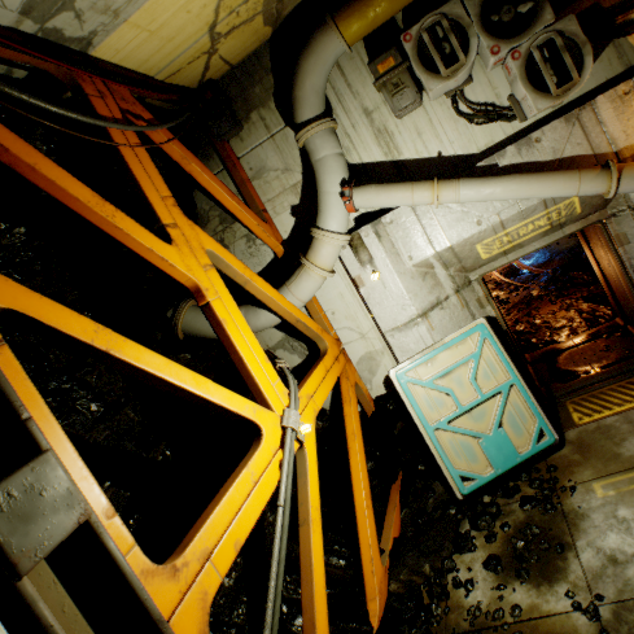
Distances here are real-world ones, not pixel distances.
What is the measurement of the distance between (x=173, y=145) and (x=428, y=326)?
4.28 meters

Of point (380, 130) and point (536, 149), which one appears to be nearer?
point (536, 149)

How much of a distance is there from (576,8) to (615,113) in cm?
144

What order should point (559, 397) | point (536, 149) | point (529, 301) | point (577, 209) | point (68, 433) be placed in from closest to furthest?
1. point (68, 433)
2. point (536, 149)
3. point (577, 209)
4. point (559, 397)
5. point (529, 301)

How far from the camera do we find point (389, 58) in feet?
17.0

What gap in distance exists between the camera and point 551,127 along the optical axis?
16.1 feet

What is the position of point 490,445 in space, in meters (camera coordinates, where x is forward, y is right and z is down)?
(5.70, 2.40, 1.74)

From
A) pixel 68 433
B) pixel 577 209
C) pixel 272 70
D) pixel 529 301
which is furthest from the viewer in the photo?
pixel 529 301

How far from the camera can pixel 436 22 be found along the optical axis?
4764mm

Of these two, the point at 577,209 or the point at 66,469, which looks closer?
the point at 66,469

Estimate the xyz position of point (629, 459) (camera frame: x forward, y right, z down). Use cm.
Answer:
(493, 382, 173)

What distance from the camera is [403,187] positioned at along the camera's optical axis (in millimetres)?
5444

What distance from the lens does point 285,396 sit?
199 inches

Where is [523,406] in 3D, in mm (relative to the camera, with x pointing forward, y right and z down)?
(5740, 2910, 1241)

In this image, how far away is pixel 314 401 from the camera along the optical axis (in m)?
5.56

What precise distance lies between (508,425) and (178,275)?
4747 mm

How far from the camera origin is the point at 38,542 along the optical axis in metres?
2.47

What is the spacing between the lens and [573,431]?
589cm

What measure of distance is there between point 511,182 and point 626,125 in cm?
156

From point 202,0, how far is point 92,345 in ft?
13.1

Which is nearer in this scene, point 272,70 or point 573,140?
point 573,140

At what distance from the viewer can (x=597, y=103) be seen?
4.68 metres

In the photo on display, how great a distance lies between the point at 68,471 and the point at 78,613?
2.55 feet
